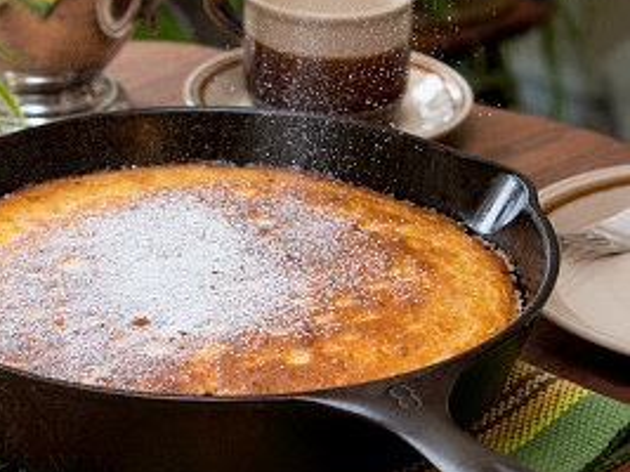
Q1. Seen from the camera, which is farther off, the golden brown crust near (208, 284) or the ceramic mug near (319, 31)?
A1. The farther one is the ceramic mug.

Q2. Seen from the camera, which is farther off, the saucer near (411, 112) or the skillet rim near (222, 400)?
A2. The farther one is the saucer.

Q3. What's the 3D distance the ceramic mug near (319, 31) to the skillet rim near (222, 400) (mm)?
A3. Somewhere around 318 millimetres.

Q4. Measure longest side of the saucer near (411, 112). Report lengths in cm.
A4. 15.3 centimetres or so.

